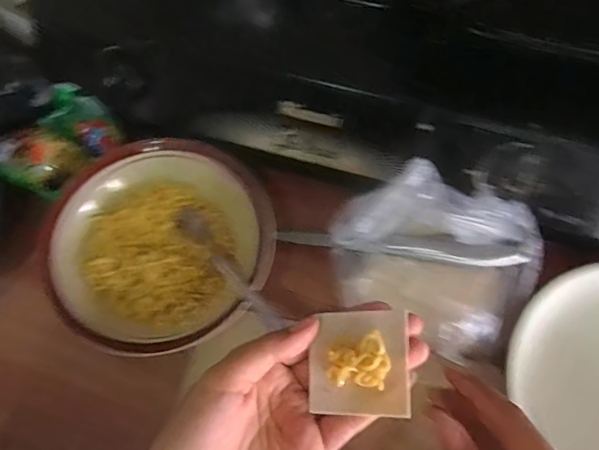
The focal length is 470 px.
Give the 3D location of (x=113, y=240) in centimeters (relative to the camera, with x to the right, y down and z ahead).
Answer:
(-15.1, 1.2, 38.3)

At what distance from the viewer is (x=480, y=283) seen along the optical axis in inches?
14.97

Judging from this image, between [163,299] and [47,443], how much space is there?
144mm

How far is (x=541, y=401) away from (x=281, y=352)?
26.1 centimetres

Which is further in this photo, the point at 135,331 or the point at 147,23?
the point at 147,23

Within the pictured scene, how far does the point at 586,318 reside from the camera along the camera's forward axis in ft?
1.244

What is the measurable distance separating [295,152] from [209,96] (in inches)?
9.80

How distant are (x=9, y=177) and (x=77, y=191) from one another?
0.209ft

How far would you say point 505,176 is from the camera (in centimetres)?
37.5

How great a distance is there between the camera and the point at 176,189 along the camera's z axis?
0.409m

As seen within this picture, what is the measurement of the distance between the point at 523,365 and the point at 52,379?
0.368 meters

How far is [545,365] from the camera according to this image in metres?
0.378

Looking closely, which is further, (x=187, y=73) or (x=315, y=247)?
(x=187, y=73)

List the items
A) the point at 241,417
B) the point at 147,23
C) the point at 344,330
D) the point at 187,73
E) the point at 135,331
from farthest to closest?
the point at 187,73 → the point at 147,23 → the point at 135,331 → the point at 344,330 → the point at 241,417

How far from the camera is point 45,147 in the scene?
1.339 ft

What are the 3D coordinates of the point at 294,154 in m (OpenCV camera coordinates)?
(-0.005, -0.062, 0.419)

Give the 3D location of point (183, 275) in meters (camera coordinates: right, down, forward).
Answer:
(-0.094, 0.041, 0.379)

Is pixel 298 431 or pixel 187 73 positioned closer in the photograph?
pixel 298 431

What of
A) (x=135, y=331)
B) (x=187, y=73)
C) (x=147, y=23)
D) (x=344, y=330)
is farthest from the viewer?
(x=187, y=73)

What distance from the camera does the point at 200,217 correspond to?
408 mm

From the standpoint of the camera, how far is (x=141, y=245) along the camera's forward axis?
1.267ft

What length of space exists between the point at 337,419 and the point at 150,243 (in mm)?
228

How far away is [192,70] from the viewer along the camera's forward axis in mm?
588
